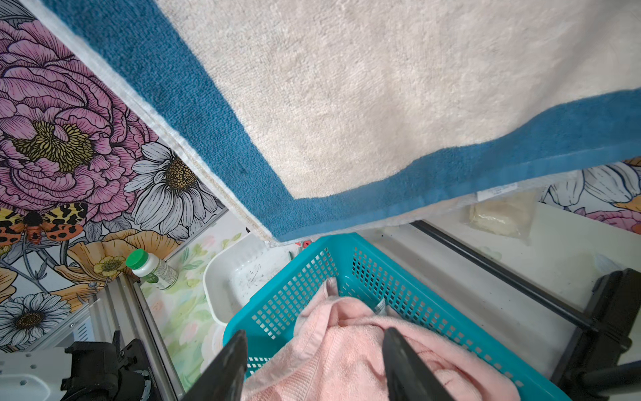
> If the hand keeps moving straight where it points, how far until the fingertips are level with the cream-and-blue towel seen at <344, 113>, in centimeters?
~14.0 cm
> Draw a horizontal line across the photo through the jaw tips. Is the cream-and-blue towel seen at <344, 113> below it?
no
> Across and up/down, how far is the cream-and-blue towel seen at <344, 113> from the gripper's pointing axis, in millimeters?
right by 23 mm, up by 71 mm
